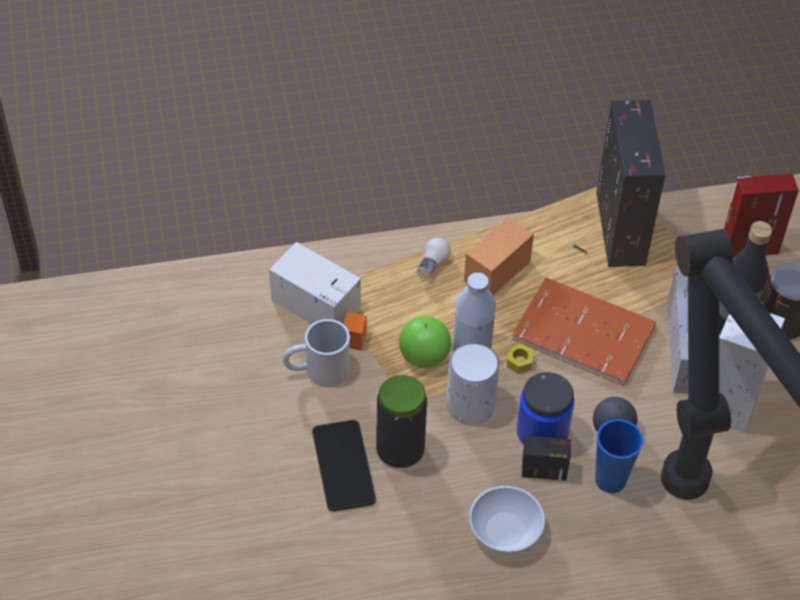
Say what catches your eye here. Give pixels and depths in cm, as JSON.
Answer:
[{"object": "nut", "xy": [520, 352], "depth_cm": 248.6}, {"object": "box", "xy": [500, 254], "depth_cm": 252.8}]

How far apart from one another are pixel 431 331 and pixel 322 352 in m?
0.180

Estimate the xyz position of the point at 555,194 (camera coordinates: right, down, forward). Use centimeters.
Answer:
(38.1, -25.9, 394.7)

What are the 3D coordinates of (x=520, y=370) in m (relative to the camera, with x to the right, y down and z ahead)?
(0.185, 0.108, 2.468)

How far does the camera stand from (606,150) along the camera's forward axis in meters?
2.596

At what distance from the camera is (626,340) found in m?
2.498

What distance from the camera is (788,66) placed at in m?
4.242

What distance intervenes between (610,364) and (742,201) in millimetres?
333

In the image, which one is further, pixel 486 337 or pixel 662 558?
pixel 486 337

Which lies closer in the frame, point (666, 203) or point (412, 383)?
point (412, 383)

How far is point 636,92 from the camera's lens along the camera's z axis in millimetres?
4172

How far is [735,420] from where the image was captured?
240.0 centimetres

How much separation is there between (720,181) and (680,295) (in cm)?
158.8

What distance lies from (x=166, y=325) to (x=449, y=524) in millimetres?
562

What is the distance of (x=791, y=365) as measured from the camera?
6.704 feet

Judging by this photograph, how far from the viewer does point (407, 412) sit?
7.391 ft

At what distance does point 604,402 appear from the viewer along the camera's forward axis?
2373mm
